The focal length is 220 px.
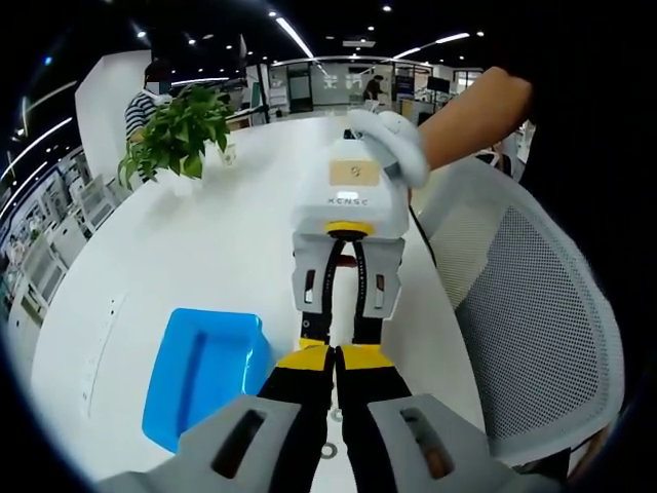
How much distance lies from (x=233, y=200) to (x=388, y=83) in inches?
237.25

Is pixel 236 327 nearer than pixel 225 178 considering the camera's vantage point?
Yes

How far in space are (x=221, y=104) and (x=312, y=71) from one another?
5.874m

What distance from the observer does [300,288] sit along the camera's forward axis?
16.8 centimetres

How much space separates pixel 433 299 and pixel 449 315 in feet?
0.106

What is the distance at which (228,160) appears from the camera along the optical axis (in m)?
0.677

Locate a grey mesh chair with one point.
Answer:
(534, 329)

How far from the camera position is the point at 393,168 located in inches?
4.38

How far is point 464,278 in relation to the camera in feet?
0.965

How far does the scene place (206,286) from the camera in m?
0.298

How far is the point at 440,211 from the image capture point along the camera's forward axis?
35.5 cm

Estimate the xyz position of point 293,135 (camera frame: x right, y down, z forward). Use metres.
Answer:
(-0.213, -0.596, 1.027)

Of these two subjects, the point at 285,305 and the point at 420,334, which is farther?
the point at 285,305

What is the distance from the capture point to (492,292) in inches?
9.04

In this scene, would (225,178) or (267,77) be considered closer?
(225,178)

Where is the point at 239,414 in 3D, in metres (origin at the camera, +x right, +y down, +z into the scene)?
(-0.027, 0.049, 0.045)

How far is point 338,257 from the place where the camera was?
0.173 m

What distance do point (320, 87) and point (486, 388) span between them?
6511 mm
